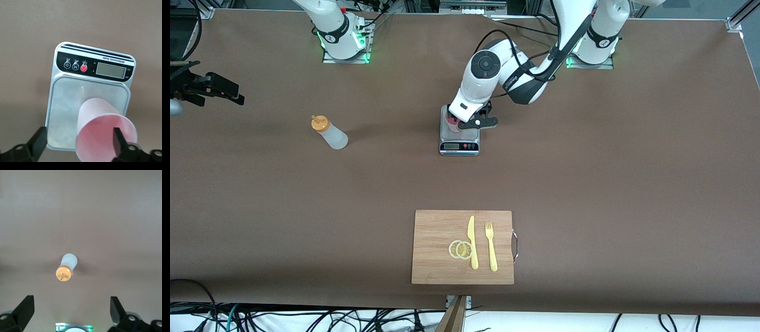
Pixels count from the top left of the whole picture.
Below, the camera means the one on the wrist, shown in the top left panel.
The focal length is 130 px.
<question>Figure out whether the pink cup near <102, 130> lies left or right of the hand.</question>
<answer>From what I can see, right.</answer>
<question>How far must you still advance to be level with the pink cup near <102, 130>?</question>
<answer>5.9 centimeters from the fingertips.</answer>
